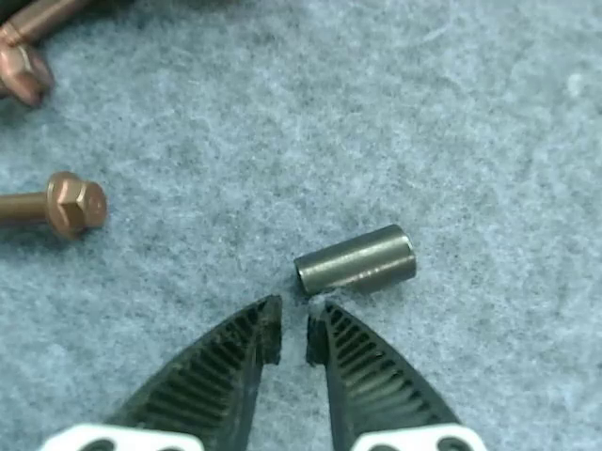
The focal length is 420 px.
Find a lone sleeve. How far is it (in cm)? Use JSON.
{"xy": [356, 260], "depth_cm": 12.6}
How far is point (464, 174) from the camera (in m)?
0.14
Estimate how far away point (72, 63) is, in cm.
14.2
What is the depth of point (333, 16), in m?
0.15
